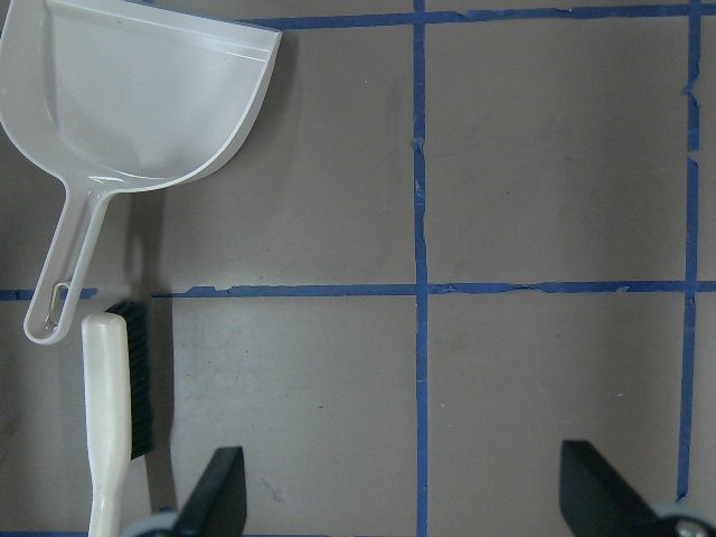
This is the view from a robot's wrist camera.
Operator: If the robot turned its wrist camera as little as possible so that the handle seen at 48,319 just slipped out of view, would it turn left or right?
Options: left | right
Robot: right
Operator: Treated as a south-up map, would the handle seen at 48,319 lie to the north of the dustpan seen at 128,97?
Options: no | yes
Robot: yes
